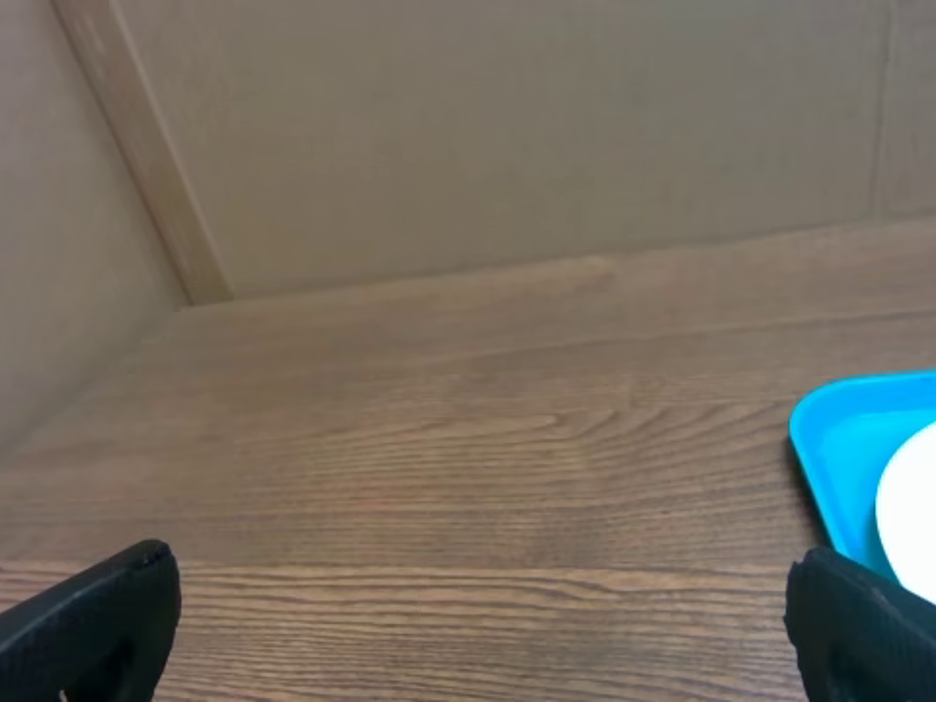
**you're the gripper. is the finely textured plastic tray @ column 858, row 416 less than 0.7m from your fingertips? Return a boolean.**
True

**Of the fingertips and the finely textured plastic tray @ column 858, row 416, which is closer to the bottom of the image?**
The fingertips

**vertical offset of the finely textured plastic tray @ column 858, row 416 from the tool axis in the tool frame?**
Down: 0.107m

